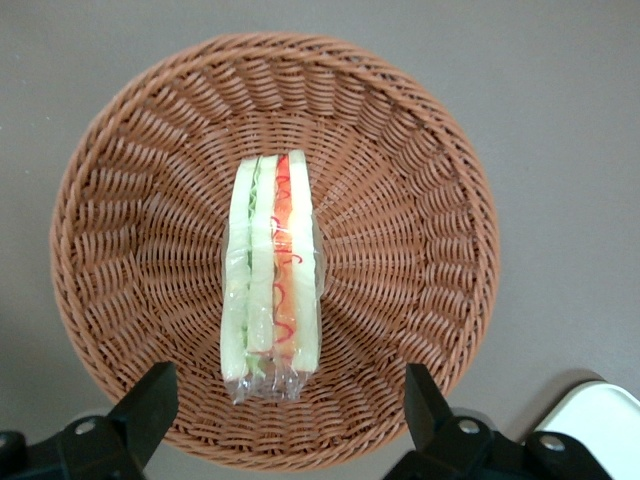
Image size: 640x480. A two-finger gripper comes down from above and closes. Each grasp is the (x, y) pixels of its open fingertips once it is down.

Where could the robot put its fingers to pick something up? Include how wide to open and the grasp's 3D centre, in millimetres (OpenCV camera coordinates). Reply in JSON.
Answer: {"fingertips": [[192, 312], [355, 280]], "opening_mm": 90, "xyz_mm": [-27, 28, 209]}

